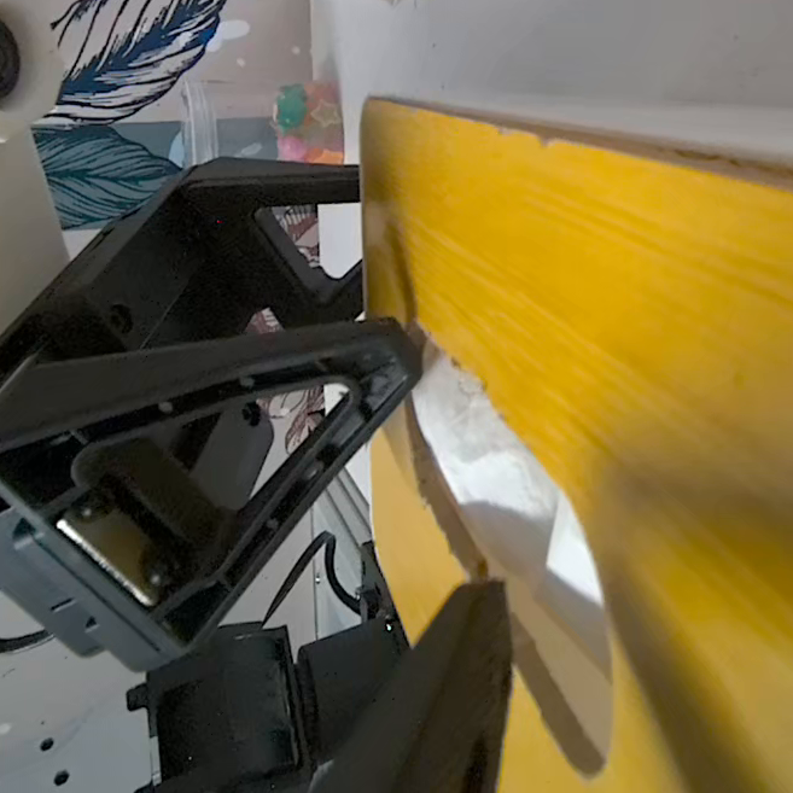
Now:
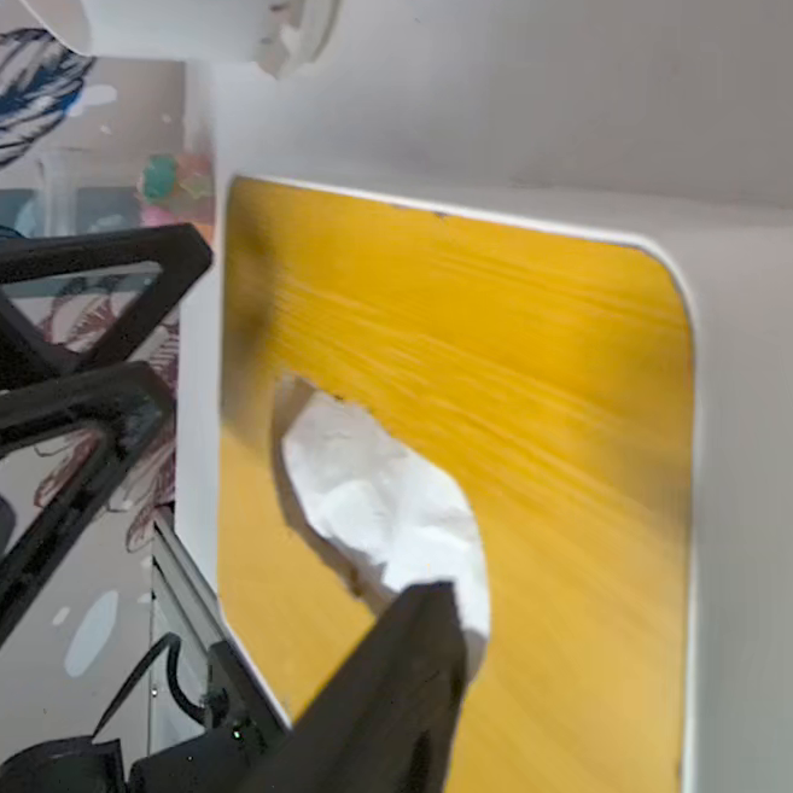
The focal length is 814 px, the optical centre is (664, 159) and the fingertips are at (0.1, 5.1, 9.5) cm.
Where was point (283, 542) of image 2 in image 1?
[417, 511]
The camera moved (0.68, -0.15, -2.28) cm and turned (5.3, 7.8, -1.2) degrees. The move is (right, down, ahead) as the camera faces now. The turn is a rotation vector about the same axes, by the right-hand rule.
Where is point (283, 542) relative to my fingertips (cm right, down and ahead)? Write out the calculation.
In image 1: (417, 511)
Lens distortion: small, but non-square pixels can throw off triangulation
Depth: about 21.2 cm
Right of the camera: about -10.0 cm
Down from the camera: about 9.3 cm
Offset = (right, down, depth) - fingertips = (-10.0, 9.3, 21.2) - (0.1, 5.1, 9.5) = (-10.1, 4.2, 11.7) cm
Between the fingers? no
